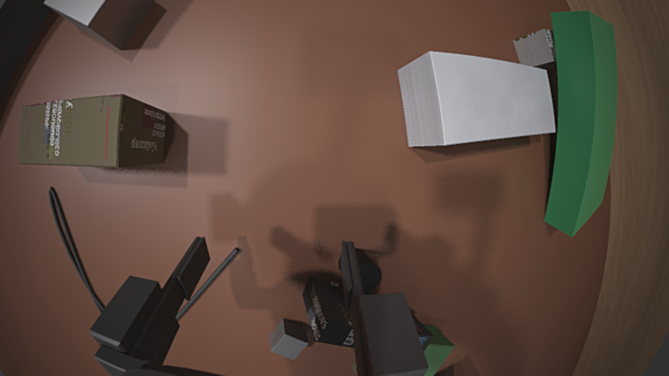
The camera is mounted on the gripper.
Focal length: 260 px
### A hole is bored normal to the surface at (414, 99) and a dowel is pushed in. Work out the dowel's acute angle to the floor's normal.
90°

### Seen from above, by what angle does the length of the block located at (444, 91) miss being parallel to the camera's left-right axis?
7°

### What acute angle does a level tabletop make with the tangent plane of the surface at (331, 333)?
0°

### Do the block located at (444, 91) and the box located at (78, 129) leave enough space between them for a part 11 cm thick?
Yes

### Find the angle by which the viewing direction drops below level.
74°

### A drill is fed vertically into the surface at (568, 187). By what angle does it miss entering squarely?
90°

